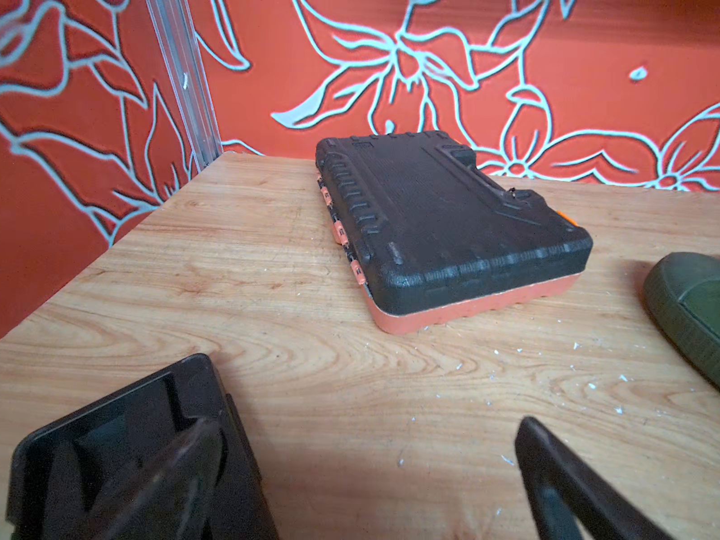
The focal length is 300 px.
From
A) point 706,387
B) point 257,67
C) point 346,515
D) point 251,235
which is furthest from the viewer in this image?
point 257,67

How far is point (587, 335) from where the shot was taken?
238mm

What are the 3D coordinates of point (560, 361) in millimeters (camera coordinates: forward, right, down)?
(220, 147, 62)

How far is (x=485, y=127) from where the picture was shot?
0.444m

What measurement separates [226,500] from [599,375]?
241 millimetres

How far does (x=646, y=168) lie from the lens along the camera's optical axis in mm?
453

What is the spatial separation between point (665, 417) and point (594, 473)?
18.7 centimetres

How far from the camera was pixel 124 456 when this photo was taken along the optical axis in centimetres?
16.6

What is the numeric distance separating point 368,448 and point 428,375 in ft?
0.203

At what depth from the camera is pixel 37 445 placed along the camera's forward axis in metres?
0.154

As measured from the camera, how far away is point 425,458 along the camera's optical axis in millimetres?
172

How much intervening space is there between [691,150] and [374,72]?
481mm

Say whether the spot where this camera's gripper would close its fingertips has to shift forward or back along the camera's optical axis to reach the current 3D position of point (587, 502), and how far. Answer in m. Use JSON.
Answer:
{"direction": "back", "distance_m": 0.029}

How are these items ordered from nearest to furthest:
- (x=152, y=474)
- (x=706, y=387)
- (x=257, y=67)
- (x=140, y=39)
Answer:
(x=152, y=474) < (x=706, y=387) < (x=140, y=39) < (x=257, y=67)

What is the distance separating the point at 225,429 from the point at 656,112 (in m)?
0.616

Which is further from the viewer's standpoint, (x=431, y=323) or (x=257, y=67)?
(x=257, y=67)

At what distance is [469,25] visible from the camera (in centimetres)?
37.9

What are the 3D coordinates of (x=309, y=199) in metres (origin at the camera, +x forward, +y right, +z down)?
(0.396, -0.066, -0.087)

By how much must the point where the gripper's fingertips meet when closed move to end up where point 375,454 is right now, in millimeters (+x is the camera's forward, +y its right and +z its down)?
(77, 7, 50)

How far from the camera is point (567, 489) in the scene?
73mm

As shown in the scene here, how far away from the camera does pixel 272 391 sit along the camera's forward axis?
7.88 inches

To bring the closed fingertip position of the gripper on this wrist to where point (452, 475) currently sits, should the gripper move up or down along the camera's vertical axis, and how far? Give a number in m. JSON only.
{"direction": "down", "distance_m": 0.057}

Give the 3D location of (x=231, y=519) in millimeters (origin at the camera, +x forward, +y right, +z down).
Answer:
(132, -54, 99)

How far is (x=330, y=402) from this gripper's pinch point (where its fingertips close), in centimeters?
10.5

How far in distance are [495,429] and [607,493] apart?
5.05 inches

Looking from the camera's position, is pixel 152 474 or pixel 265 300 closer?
pixel 152 474

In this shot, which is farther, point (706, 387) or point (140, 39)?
point (140, 39)
